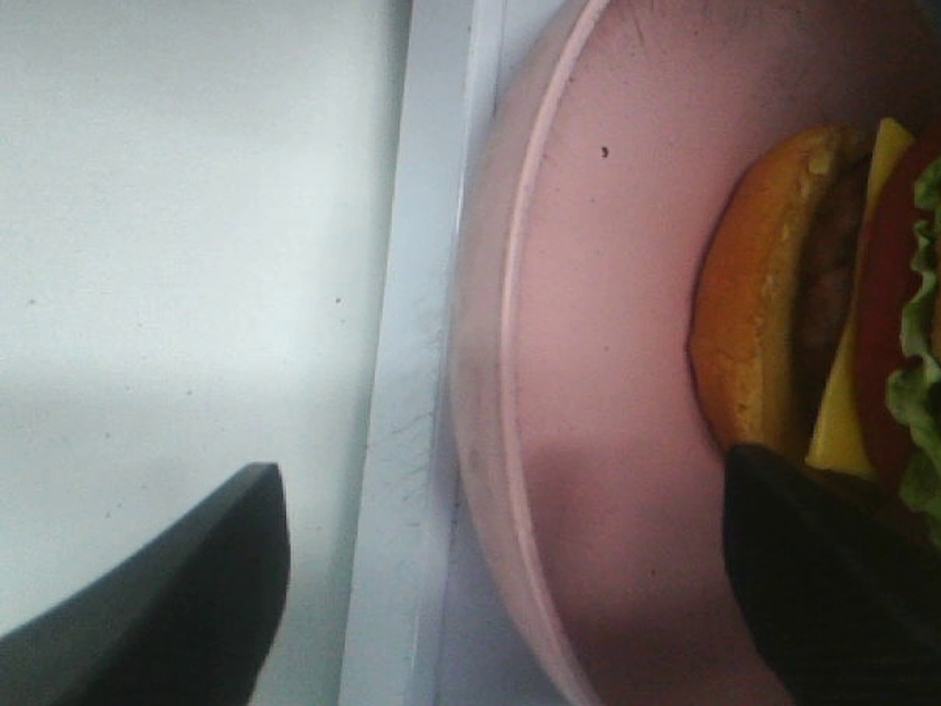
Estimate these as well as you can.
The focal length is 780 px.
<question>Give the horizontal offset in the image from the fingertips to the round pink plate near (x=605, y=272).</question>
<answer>0.029 m right</answer>
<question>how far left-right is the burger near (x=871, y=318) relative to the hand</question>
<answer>0.093 m right</answer>
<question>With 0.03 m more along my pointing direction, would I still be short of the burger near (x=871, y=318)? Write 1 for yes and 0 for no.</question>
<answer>1</answer>
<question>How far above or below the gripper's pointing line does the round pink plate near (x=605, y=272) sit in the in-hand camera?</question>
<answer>0.009 m up</answer>
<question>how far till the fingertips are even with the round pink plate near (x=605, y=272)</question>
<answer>0.084 m</answer>
